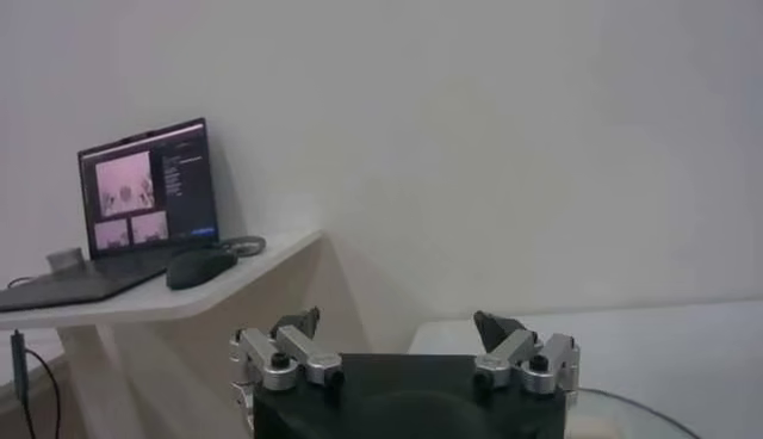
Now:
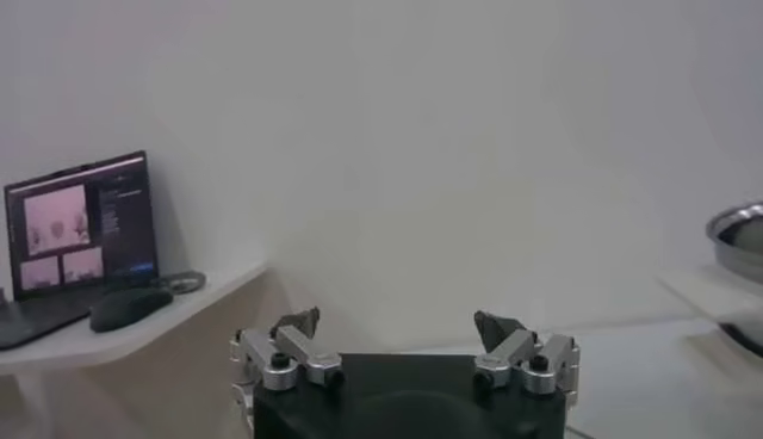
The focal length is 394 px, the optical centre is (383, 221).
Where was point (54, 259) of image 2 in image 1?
[123, 221]
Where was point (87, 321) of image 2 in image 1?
[163, 278]
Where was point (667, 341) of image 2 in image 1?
[749, 322]
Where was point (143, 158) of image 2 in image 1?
[203, 124]
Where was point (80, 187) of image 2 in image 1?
[145, 154]
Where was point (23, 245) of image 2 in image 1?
[96, 207]
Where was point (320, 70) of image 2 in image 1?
[378, 33]
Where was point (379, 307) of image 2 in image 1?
[433, 276]
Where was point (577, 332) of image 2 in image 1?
[644, 307]
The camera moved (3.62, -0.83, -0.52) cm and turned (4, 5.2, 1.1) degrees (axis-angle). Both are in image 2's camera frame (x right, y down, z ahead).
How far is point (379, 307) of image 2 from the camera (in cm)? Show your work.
Match in image 1: (433, 276)
Lens distortion: small
Without the rotation = (433, 276) rotated by (-4, -5.2, -1.1) degrees = (399, 303)
Parallax in x = 399 - 379 = 20 px
Pixels from centre = 399 - 383 = 16 px
Depth = (focal length * move right - pixels from centre * move ahead) / parallax = (394 * 3.62 - 16 * (-0.52)) / 20 = (1426.28 - (-8.32)) / 20 = 1434.6 / 20 = 71.7 cm
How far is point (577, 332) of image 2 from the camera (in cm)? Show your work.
Match in image 1: (644, 307)
Lens distortion: small
Without the rotation = (644, 307) rotated by (-4, -5.2, -1.1) degrees = (601, 326)
Parallax in x = 601 - 577 = 24 px
Pixels from centre = 601 - 383 = 218 px
Depth = (focal length * move right - pixels from centre * move ahead) / parallax = (394 * 3.62 - 218 * (-0.52)) / 24 = (1426.28 - (-113.36)) / 24 = 1539.64 / 24 = 64.2 cm
